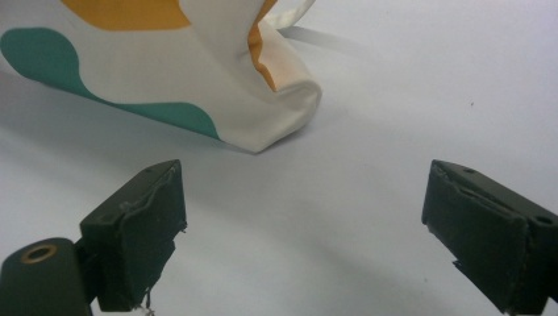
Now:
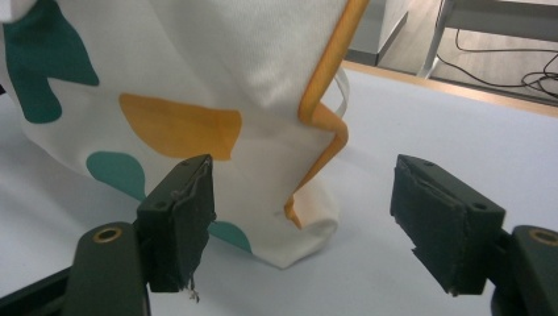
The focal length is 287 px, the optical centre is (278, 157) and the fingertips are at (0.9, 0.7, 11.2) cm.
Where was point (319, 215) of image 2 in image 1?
[296, 73]
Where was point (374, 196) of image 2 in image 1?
[362, 79]
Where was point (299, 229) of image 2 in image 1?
[273, 91]
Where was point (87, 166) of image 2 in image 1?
[2, 53]
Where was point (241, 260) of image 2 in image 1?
[205, 148]
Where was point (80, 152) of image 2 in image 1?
out of view
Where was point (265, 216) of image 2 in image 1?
[224, 68]
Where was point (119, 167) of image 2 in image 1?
[42, 47]
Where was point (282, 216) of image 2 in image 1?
[247, 62]
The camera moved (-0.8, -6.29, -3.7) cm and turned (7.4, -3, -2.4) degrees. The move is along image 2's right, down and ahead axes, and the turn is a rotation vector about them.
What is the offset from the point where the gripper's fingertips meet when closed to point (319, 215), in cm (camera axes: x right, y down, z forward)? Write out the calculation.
Same point in image 1: (296, 73)
Lens distortion: small
Corrected for the turn = (296, 73) rotated by (-7.4, 3, 2.4) degrees = (313, 113)
Shift in y = 113 - 215 = -102 px
Pixels from centre = 113 - 157 = -44 px
Depth = (focal length * move down - pixels from centre * move ahead) / shift = (287 * (-6.29) - (-44) * (-3.7)) / (-102) = (-1805.23 - 162.8) / (-102) = -1968.03 / (-102) = 19.3 cm
Right of the camera = (x - centre x) * depth / focal length = (319 - 278) * 19.3 / 287 = 2.8 cm
Down from the camera = (y - centre y) * depth / focal length = (215 - 157) * 19.3 / 287 = 3.9 cm
From the fingertips = (right, down, depth) - fingertips = (2.8, 3.9, 19.3) - (0.9, 0.7, 11.2) = (1.9, 3.2, 8.1) cm
Would closing now pinch that exact spot? no
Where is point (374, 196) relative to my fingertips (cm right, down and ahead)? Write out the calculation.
Same point in image 1: (362, 79)
Lens distortion: small
Corrected for the turn = (362, 79) rotated by (-7.4, 3, 2.4) degrees = (379, 121)
Shift in y = 121 - 196 = -75 px
Pixels from centre = 121 - 157 = -36 px
Depth = (focal length * move down - pixels from centre * move ahead) / shift = (287 * (-6.29) - (-36) * (-3.7)) / (-75) = (-1805.23 - 133.2) / (-75) = -1938.43 / (-75) = 25.8 cm
Right of the camera = (x - centre x) * depth / focal length = (374 - 278) * 25.8 / 287 = 8.6 cm
Down from the camera = (y - centre y) * depth / focal length = (196 - 157) * 25.8 / 287 = 3.5 cm
From the fingertips = (right, down, depth) - fingertips = (8.6, 3.5, 25.8) - (0.9, 0.7, 11.2) = (7.7, 2.8, 14.6) cm
Would closing now pinch that exact spot? no
